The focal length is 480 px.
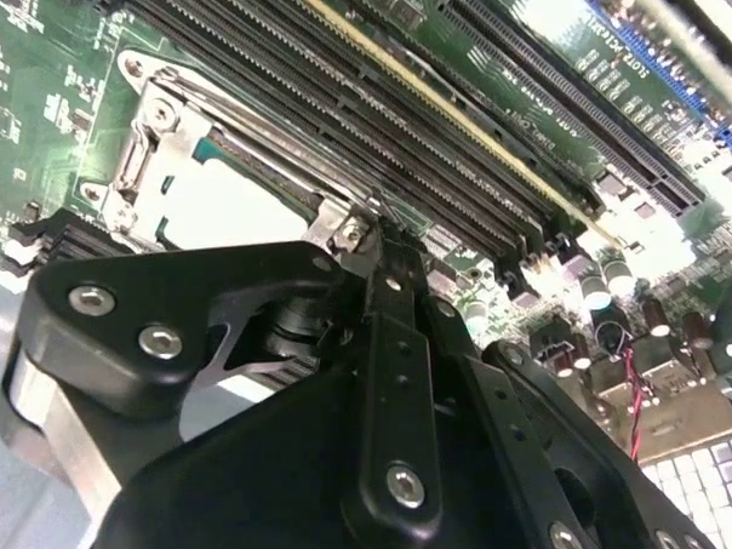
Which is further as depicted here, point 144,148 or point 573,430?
point 144,148

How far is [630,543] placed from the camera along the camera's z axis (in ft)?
0.26

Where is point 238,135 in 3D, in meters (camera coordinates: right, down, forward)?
(-0.038, -0.042, 0.143)

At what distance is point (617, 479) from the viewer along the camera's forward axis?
3.45 inches

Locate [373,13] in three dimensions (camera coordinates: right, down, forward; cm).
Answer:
(0.2, -6.5, 11.9)

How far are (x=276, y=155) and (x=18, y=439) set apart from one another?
9.9cm

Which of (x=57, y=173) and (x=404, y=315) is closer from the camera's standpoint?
(x=404, y=315)

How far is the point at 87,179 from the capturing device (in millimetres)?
166

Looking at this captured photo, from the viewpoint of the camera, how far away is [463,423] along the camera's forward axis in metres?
0.09

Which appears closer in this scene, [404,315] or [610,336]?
[404,315]

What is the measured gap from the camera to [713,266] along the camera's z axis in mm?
156

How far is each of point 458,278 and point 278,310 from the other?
8.5 centimetres

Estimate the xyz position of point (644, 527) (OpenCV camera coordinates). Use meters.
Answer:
(0.045, 0.041, 0.079)

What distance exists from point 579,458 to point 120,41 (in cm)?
15.5

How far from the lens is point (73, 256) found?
0.617 feet

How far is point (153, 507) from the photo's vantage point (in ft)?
0.17

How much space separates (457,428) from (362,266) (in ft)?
0.18

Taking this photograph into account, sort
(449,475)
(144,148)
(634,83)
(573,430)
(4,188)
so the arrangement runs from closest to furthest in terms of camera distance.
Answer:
(449,475) < (573,430) < (634,83) < (144,148) < (4,188)

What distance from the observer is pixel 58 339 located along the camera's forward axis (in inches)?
2.53

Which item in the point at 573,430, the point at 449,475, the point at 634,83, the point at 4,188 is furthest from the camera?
the point at 4,188

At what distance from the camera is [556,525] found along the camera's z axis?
0.07 metres

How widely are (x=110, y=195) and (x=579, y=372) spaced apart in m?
0.19

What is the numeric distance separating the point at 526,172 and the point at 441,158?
0.02 m
